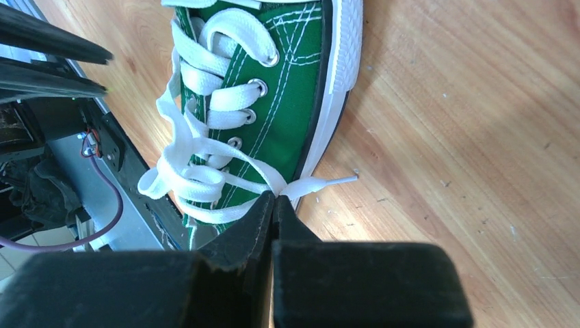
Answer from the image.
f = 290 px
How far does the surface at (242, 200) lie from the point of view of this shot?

roughly 16 cm

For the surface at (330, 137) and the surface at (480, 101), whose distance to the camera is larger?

the surface at (330, 137)

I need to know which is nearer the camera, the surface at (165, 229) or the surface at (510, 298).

the surface at (510, 298)

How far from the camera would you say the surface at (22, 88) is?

roughly 11 cm

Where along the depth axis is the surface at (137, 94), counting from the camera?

roughly 31 cm

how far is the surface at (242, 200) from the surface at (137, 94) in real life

roughly 22 cm

